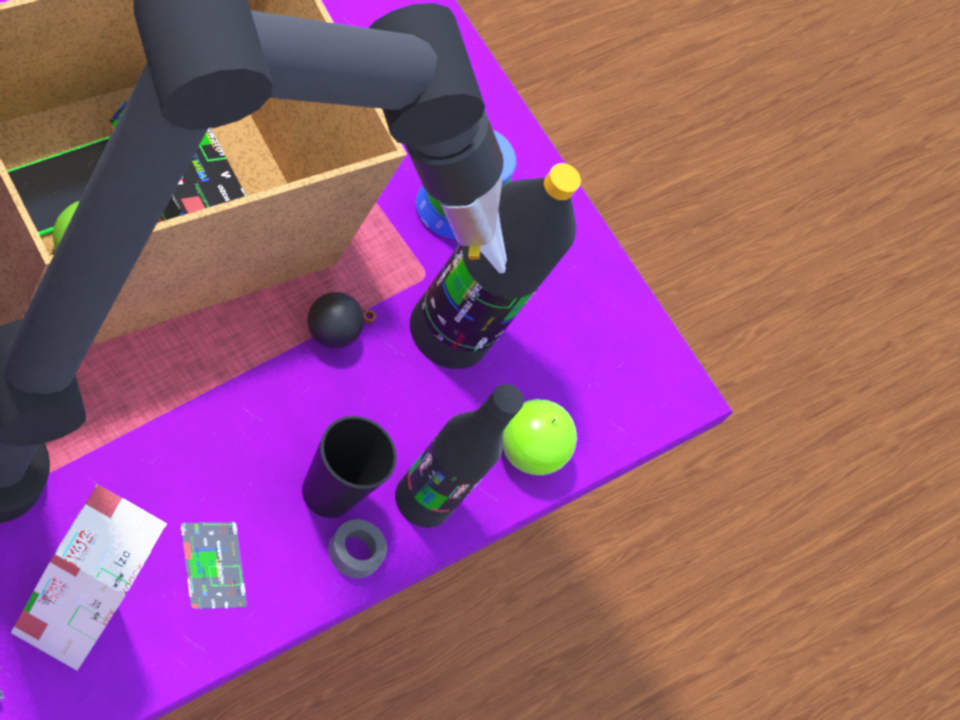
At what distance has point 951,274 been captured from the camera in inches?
148.39

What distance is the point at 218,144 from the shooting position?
2.479 m

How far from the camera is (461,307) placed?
240.9cm

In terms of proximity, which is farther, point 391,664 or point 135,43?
point 391,664

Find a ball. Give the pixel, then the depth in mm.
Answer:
(335, 320), 2416 mm

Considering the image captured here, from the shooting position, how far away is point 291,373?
2.432 m

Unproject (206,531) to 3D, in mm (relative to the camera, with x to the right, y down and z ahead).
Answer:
(-258, 162, 2320)

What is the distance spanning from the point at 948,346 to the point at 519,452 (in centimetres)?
143.9

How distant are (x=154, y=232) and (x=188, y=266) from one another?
120 mm

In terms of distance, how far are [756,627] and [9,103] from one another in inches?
55.24

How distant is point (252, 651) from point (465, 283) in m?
0.410

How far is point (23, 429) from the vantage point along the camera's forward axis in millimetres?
2087

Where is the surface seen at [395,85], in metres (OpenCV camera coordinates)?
(-0.064, -0.207, 1.855)

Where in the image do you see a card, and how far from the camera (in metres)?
[213,565], 2.307 metres

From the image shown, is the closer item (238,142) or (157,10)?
(157,10)

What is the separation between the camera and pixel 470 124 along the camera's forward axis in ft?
6.397

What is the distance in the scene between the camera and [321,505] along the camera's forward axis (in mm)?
2349

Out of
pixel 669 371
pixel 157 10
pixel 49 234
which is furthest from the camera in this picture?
pixel 669 371

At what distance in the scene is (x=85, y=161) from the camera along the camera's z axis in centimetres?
244.4
